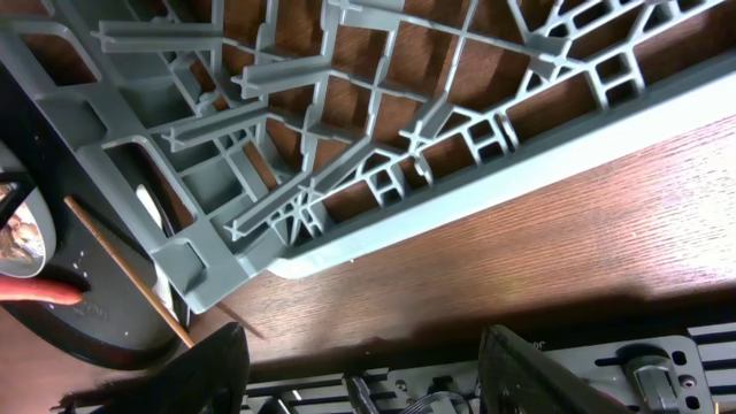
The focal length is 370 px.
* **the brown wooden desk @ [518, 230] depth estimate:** 10 inches
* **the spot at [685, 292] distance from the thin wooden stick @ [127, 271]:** 18 inches
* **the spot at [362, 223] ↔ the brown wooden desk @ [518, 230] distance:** 4 inches
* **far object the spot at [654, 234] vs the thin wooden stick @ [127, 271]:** the thin wooden stick @ [127, 271]
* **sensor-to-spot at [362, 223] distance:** 10 inches
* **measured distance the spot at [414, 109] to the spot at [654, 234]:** 6 inches
